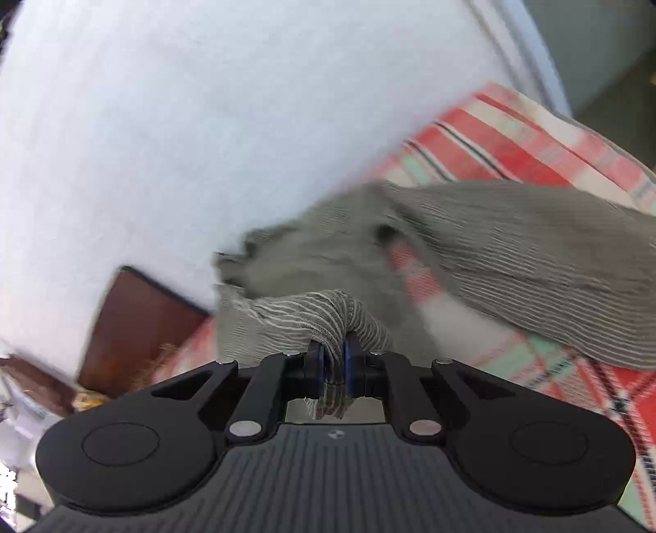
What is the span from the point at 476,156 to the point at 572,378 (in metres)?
0.25

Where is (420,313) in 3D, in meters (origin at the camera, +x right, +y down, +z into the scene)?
(0.083, 0.043, 0.268)

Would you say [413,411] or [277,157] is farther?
[277,157]

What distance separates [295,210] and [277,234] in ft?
0.17

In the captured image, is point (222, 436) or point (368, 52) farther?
point (368, 52)

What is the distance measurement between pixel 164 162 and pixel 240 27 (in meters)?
0.24

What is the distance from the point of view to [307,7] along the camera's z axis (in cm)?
29.6

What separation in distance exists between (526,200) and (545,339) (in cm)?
12.7

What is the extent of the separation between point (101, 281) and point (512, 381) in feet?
2.52

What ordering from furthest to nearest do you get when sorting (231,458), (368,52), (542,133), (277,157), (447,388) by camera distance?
(277,157) > (368,52) > (542,133) > (447,388) > (231,458)

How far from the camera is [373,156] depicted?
45.0 cm

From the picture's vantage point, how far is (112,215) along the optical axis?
1.521 ft

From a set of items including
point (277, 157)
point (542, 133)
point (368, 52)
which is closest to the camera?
point (542, 133)

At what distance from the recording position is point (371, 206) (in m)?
0.37

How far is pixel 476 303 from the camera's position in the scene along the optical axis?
0.23 meters

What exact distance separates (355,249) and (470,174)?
160 mm

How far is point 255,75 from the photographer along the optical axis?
354mm

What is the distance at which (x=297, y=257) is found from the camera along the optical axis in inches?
17.27

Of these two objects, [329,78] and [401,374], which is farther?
[329,78]

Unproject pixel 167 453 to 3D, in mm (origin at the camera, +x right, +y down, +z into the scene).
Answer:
(-32, 37, 45)

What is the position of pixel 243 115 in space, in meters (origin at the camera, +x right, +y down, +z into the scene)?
(-0.127, -0.222, 0.390)

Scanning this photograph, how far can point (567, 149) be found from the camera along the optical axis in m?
0.21

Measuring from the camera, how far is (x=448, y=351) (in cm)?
23.0
